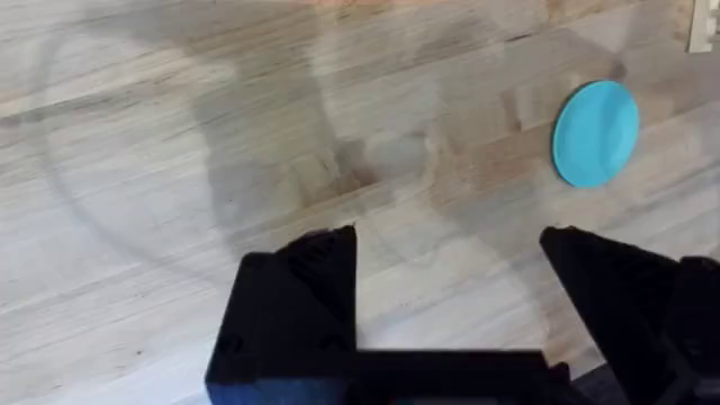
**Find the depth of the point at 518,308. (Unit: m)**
0.490

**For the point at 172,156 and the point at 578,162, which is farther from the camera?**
point at 578,162

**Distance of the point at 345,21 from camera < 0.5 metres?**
yes

